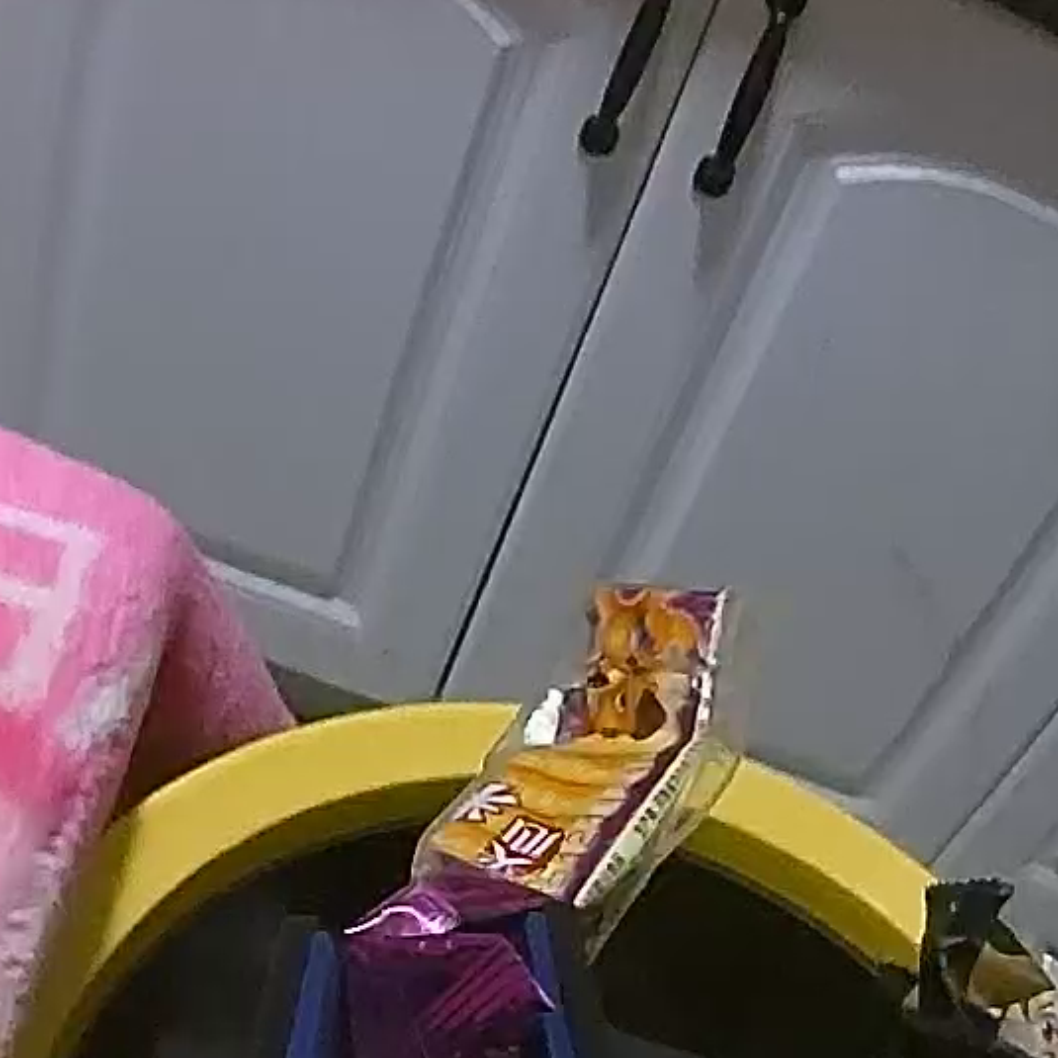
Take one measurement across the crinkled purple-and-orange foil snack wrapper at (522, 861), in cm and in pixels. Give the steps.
Real size: about 2.3 cm
Edges: (449, 807), (611, 927)
Apparent size = sqrt((611 - 449)^2 + (927 - 807)^2) = 202 px
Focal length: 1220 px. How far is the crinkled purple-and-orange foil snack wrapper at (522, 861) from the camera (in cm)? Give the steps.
Depth = focal length * real size / apparent size = 1220 * 2.3 / 202 = 13.9 cm
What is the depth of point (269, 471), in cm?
76.6
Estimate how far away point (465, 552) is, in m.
0.772
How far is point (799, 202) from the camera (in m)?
0.578
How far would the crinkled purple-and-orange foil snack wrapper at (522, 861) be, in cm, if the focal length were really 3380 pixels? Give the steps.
Depth = focal length * real size / apparent size = 3380 * 2.3 / 202 = 38.5 cm
